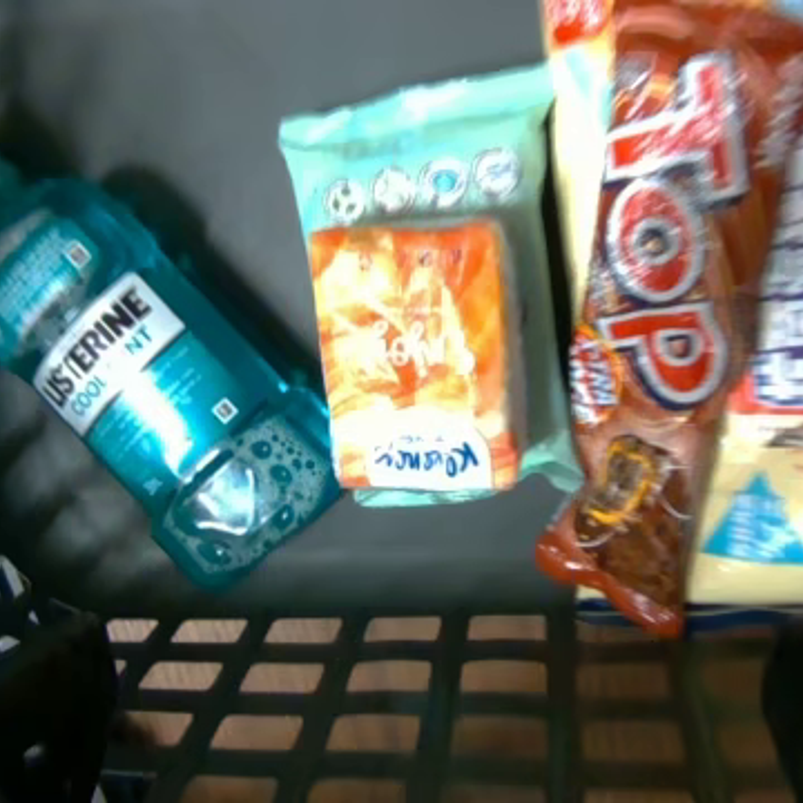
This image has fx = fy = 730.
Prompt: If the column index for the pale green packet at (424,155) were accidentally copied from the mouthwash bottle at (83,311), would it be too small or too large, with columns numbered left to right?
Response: too small

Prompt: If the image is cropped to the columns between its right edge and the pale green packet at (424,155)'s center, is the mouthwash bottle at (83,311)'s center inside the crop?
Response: no

